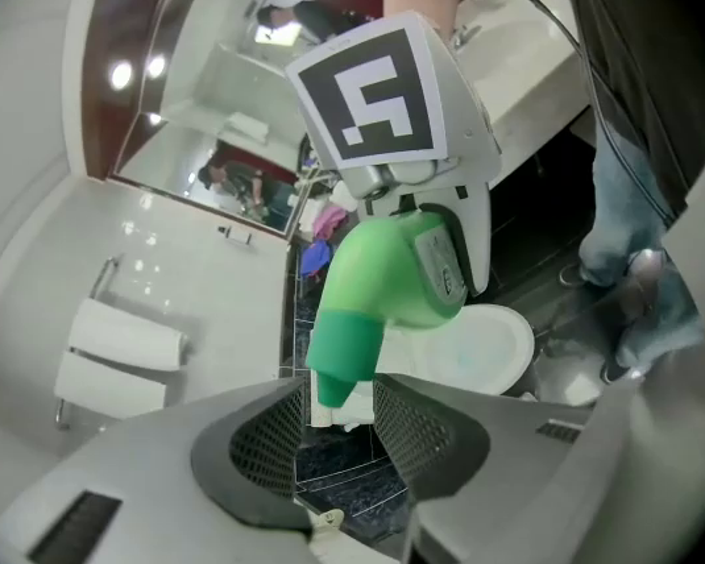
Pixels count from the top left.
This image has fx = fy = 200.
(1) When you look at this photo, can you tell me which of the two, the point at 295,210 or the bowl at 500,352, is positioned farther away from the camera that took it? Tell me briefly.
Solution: The point at 295,210 is farther.
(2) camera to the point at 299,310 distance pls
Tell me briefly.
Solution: Maybe 95.7 cm.
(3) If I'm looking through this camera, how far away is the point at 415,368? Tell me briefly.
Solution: It's about 83.7 cm away.
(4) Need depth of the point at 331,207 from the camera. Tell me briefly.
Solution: It's 89.9 cm away.
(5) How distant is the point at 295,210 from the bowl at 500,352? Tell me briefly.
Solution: approx 120.4 cm
